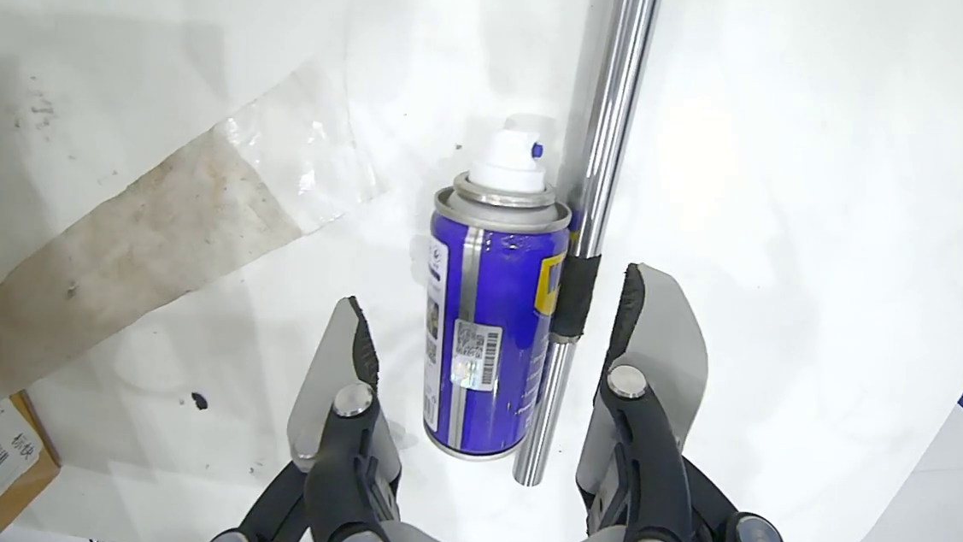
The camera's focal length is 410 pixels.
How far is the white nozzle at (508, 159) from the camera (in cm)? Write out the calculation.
Real span ~ 1.8 cm
Edge pixels: (505, 191), (512, 130)
Apparent span = sqrt((512 - 505)**2 + (191 - 130)**2) = 61 px
Distance from the camera = focal length * real span / apparent span = 410 * 1.8 / 61 = 12.1 cm
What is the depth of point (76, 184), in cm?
15.5
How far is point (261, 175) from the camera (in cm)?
15.3
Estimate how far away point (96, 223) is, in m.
0.162
